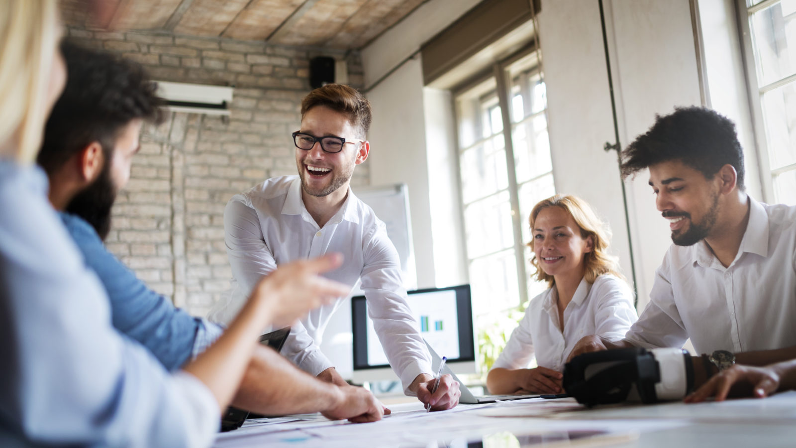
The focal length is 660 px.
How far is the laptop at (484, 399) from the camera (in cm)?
205.3
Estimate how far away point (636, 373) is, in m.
1.354
